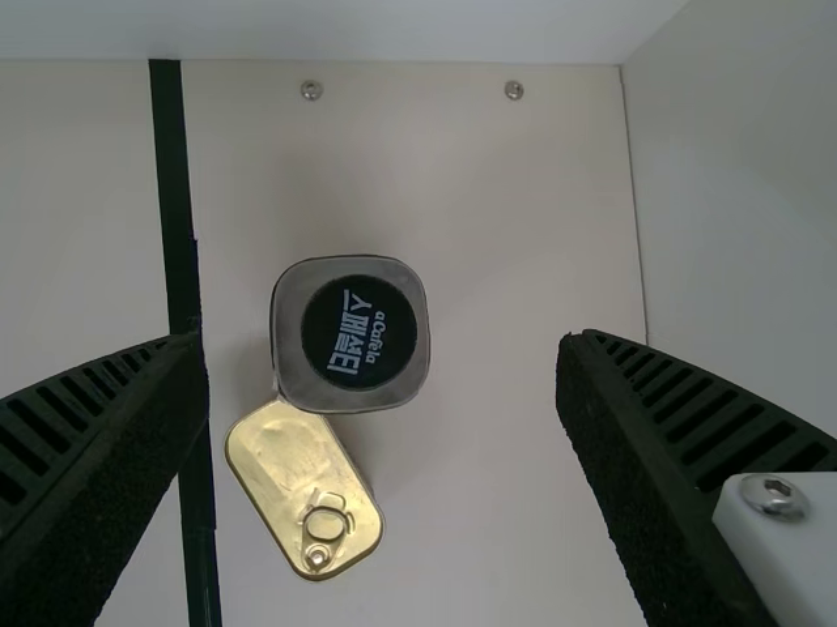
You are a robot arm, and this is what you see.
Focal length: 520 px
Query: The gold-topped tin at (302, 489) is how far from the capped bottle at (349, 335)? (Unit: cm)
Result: 14.5
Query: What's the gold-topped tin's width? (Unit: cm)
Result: 5.4
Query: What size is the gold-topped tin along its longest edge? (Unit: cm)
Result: 9.8
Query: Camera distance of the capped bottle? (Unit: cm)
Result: 16.8
